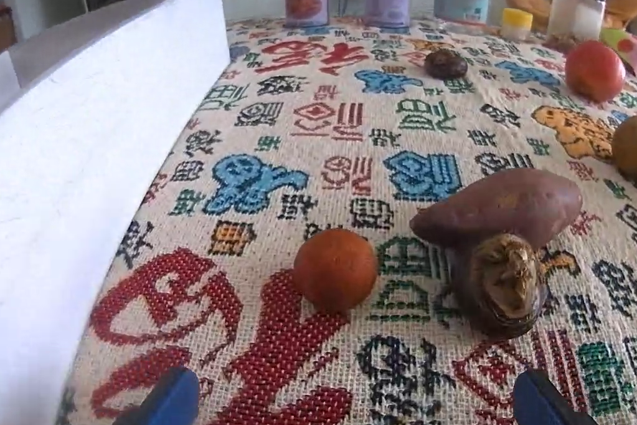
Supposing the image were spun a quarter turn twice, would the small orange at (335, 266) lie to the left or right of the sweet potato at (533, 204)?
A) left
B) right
B
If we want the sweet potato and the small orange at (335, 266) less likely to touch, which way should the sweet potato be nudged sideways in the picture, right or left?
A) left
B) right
B
